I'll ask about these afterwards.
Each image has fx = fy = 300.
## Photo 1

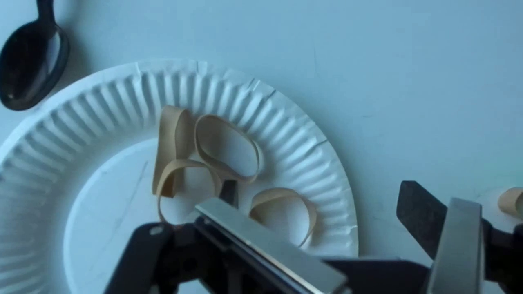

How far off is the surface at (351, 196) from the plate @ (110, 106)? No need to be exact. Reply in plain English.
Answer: About 16cm apart.
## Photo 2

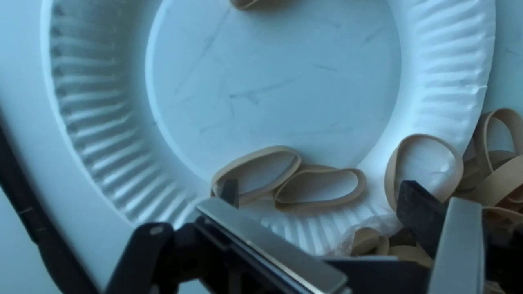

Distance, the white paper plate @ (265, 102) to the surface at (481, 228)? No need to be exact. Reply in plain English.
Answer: I get 11cm.
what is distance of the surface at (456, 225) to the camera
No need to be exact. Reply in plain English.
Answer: About 11cm from the camera.
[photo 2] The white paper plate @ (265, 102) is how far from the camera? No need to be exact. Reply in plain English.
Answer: Close to 17cm.
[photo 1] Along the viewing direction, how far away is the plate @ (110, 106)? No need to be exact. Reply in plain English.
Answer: Estimated at 18cm.
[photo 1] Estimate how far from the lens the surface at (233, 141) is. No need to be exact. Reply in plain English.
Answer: Somewhere near 19cm.
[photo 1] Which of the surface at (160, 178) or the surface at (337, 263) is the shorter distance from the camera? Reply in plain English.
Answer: The surface at (337, 263), it seems.
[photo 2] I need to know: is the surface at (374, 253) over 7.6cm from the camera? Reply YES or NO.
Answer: YES.
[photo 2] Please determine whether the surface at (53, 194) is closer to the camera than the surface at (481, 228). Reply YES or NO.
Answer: NO.
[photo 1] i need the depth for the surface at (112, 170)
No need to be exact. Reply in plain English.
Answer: It's roughly 19cm from the lens.
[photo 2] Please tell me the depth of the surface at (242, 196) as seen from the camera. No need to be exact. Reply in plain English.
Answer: 18cm from the camera.
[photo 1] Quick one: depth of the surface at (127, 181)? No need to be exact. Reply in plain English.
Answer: Roughly 19cm from the viewpoint.
